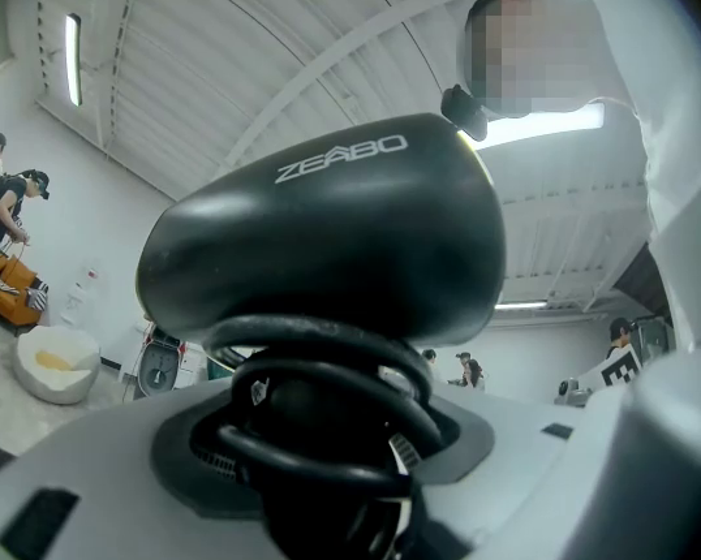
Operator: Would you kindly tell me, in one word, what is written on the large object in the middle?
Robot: ZEABO
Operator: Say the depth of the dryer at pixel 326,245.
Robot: ~70 mm
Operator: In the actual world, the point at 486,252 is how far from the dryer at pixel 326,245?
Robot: ~61 mm
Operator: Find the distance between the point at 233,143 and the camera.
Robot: ~1548 mm
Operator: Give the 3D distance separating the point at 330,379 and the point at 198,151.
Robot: ~2735 mm
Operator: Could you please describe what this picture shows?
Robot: A large black object marked ZEABO, with a black cord coiled beneath it, fills the middle of a bright white room where several people are in the background.
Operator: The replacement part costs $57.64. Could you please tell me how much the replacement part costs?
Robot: $57.64
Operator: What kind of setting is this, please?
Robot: A large white indoor room
